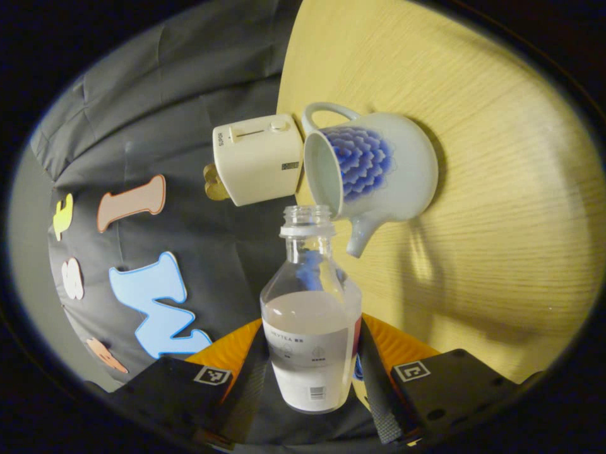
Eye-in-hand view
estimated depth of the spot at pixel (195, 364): 6.4 cm
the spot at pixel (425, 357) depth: 6.7 cm
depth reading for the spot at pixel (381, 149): 10.7 cm
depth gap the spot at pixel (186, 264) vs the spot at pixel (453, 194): 36.6 cm
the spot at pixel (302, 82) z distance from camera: 26.0 cm
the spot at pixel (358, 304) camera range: 10.6 cm
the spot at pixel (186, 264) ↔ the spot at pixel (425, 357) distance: 56.2 cm
